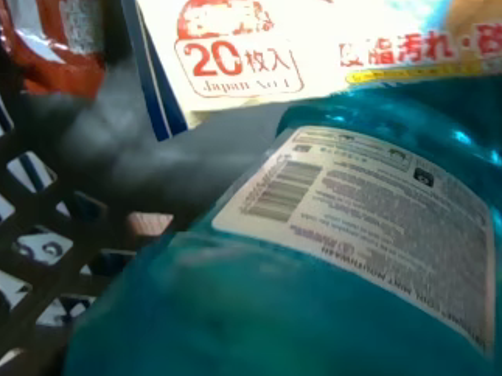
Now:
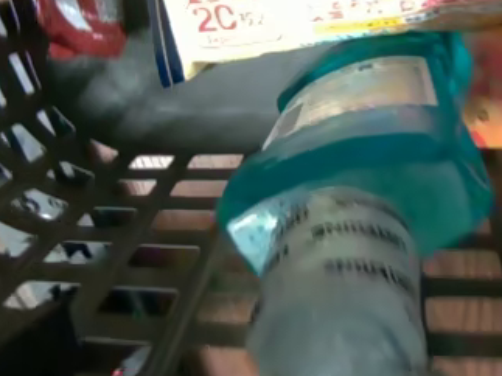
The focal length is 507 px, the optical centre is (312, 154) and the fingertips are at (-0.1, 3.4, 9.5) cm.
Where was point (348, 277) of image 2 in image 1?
out of view
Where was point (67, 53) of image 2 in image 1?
[41, 90]
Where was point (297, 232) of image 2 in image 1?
out of view
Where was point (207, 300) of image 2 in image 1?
out of view
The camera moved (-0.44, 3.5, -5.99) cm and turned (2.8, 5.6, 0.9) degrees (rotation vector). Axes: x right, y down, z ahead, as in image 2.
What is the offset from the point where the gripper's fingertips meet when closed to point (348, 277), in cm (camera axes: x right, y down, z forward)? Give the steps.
In image 1: out of view, so can't triangulate
Depth by eye: about 8.7 cm
Right of the camera = (x - centre x) * depth / focal length = (348 - 312) * 8.7 / 507 = 0.6 cm
Down from the camera = (y - centre y) * depth / focal length = (277 - 154) * 8.7 / 507 = 2.1 cm
From the fingertips = (right, down, depth) - fingertips = (0.6, 2.1, 8.7) - (-0.1, 3.4, 9.5) = (0.7, -1.3, -0.8) cm
If I closed now, would that point be between the fingertips? maybe
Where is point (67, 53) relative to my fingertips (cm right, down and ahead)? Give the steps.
In image 1: (41, 90)
Lens distortion: small
With the camera's turn undone = (41, 90) rotated by (-2.8, -5.6, -0.9) degrees = (-26, 117)
Parallax in x = -26 - 67 = -93 px
Pixels from centre = -26 - 312 = -338 px
Depth = (focal length * move right - pixels from centre * move ahead) / parallax = (507 * (-0.44) - (-338) * (-5.99)) / (-93) = (-223.08 - 2024.62) / (-93) = -2247.7 / (-93) = 24.2 cm
Right of the camera = (x - centre x) * depth / focal length = (67 - 312) * 24.2 / 507 = -11.7 cm
Down from the camera = (y - centre y) * depth / focal length = (53 - 154) * 24.2 / 507 = -4.8 cm
From the fingertips = (right, down, depth) - fingertips = (-11.7, -4.8, 24.2) - (-0.1, 3.4, 9.5) = (-11.6, -8.2, 14.7) cm
If I closed now, would that point be between the fingertips? no
